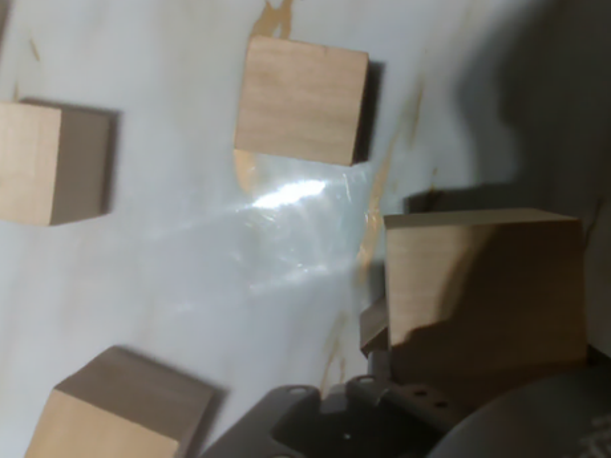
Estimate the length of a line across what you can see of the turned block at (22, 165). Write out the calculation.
Physical size ≈ 4.9 cm
Edges: (16, 221), (30, 105)
Apparent size = √((30 - 16)² + (221 - 105)²) = 117 px
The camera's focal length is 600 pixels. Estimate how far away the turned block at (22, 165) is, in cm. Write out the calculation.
Depth = focal length × physical size / apparent size = 600 × 4.9 / 117 = 25.1 cm
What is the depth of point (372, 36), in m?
0.297
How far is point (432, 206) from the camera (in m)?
0.304
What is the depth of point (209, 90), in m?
0.299
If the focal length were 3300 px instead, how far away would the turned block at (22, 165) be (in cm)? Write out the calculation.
Depth = focal length × physical size / apparent size = 3300 × 4.9 / 117 = 138.2 cm
